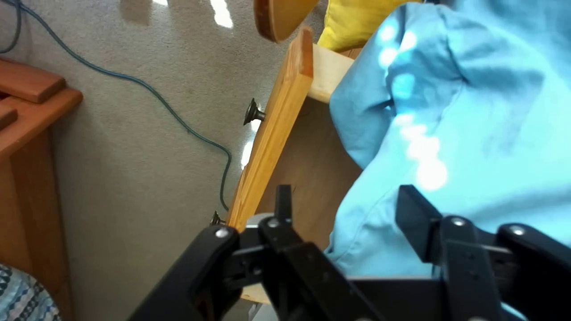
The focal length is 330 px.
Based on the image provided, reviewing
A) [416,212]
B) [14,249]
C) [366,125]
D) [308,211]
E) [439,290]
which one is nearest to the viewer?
[439,290]

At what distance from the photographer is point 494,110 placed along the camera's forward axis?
6.78 inches

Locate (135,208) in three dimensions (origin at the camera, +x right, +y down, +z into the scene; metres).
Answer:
(-0.653, 0.198, 1.406)

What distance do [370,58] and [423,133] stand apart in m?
0.076

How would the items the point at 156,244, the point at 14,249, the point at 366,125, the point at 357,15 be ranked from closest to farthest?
the point at 366,125 → the point at 357,15 → the point at 14,249 → the point at 156,244

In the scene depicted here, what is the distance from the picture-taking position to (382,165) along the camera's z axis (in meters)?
0.191

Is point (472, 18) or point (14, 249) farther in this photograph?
point (14, 249)

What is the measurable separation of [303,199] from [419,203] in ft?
1.167

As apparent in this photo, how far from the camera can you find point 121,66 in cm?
101.5

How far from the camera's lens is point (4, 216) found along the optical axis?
1.050m

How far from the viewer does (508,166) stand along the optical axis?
157 millimetres

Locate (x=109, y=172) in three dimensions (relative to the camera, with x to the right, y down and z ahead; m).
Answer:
(-0.700, 0.037, 1.287)

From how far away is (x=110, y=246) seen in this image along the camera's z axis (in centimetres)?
156.6

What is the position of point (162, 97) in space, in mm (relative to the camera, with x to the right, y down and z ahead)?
(-413, -215, 1079)

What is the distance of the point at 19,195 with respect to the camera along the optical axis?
3.571ft

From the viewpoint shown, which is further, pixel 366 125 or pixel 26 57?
pixel 26 57

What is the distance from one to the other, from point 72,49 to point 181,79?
32.7 cm

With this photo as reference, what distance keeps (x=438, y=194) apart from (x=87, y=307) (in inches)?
91.28

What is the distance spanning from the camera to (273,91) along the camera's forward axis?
1.134 ft

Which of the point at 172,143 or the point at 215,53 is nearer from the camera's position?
the point at 215,53

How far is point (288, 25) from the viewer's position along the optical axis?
18.4cm

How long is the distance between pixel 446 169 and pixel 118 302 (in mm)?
2179

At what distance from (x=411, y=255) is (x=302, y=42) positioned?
0.729ft
